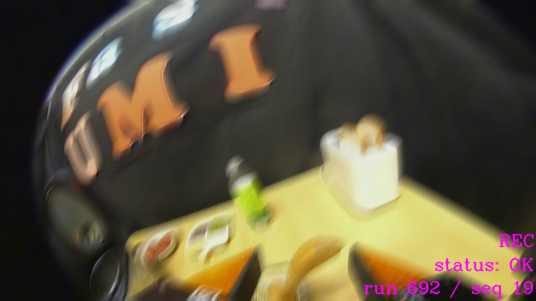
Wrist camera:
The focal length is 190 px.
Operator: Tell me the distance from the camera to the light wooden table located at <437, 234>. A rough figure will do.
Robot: Maybe 18 cm.
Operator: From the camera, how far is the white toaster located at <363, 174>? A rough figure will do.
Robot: About 30 cm from the camera.
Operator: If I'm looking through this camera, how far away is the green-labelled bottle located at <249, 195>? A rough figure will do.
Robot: Approximately 40 cm.
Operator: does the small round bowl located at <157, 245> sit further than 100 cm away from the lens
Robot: no
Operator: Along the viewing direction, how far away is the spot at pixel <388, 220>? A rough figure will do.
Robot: The spot at pixel <388, 220> sits about 29 cm away.
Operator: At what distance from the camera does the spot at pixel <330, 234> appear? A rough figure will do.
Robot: It's 32 cm away.
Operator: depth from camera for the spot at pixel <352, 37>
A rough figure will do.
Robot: It's about 54 cm away.
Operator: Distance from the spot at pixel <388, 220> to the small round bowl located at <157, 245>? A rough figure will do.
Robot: 71 cm
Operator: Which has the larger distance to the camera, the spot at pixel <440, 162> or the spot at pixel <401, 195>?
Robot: Probably the spot at pixel <440, 162>.
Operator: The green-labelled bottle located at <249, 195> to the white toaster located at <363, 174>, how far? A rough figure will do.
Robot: About 25 cm.
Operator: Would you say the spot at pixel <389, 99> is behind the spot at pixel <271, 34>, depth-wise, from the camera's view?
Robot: yes
